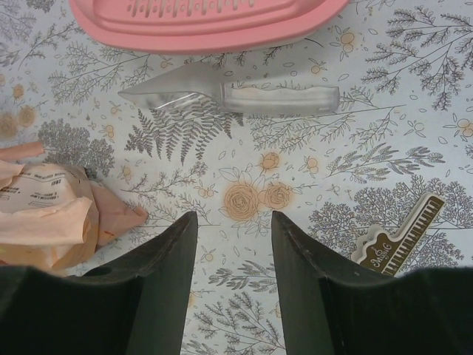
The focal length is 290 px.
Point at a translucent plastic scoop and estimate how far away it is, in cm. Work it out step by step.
Pixel: (174, 90)
Edge pixels: (138, 84), (339, 93)
Span in the image = √((339 − 138)² + (93 − 84)²) = 201 px
Real span ≈ 19.9 cm
Depth = focal length × real span ÷ span in the image = 290 × 19.9 ÷ 201 = 28.7 cm
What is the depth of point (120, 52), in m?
0.363
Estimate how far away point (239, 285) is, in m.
0.334
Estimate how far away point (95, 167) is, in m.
0.380
